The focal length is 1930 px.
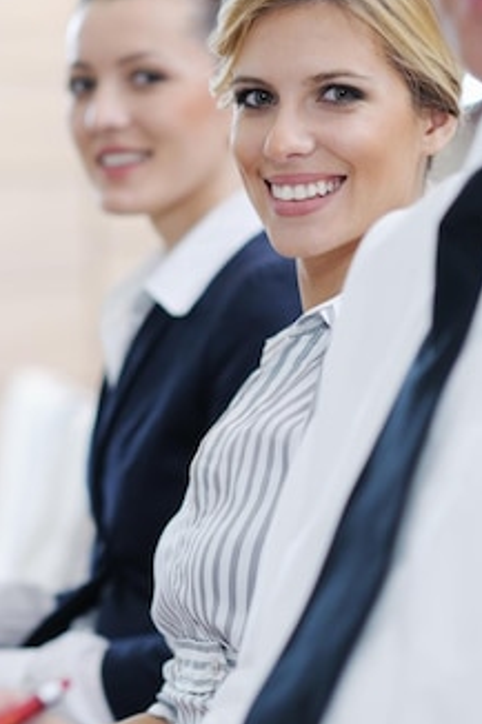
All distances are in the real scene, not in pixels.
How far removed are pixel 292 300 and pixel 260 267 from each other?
77mm

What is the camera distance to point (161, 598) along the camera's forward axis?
1.65m

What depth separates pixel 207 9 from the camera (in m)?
2.51

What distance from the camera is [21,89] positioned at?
5708 millimetres

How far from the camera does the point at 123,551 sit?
2.12m

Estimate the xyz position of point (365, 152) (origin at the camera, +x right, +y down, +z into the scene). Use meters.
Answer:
(0.11, -0.19, 1.77)

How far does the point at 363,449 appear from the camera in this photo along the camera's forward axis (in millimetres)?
1253

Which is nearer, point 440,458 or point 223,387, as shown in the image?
point 440,458

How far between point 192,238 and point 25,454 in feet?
5.69

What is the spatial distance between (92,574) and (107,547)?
96mm

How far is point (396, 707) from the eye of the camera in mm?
1120

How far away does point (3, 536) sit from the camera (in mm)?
3861

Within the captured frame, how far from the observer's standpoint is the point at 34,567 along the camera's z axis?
3.59 meters

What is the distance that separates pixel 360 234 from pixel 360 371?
47cm

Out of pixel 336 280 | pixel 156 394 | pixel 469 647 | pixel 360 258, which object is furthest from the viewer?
pixel 156 394

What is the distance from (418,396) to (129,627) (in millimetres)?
992

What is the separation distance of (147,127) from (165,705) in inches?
39.6

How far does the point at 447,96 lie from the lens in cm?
182

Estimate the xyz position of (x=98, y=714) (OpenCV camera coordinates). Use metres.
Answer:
(-0.15, 0.36, 1.98)

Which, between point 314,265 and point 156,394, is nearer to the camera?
point 314,265

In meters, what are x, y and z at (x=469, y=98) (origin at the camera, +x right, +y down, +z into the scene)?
(0.22, -0.26, 1.89)

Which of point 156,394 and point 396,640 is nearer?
point 396,640

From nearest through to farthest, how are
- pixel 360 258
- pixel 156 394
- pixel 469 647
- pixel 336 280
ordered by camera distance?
pixel 469 647, pixel 360 258, pixel 336 280, pixel 156 394
